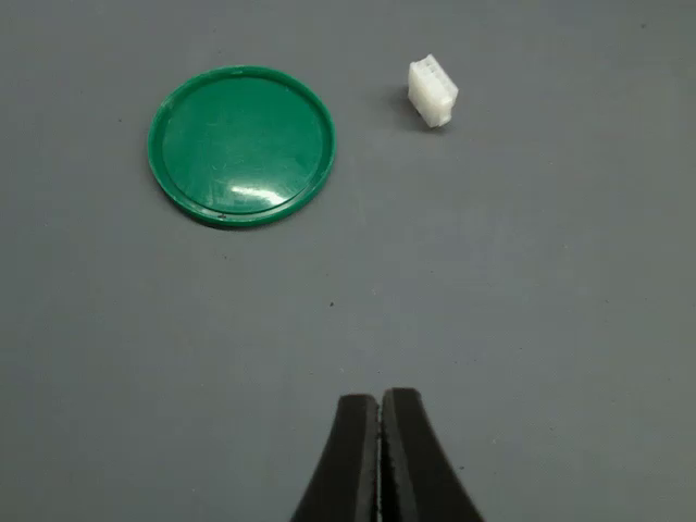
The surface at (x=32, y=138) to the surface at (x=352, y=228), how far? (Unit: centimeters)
15.9
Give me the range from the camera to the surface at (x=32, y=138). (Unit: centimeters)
31.7
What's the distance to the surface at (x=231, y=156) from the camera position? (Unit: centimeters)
31.3
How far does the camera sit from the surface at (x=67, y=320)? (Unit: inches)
11.1
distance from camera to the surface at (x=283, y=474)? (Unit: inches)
10.3
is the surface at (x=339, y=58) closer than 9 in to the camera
no
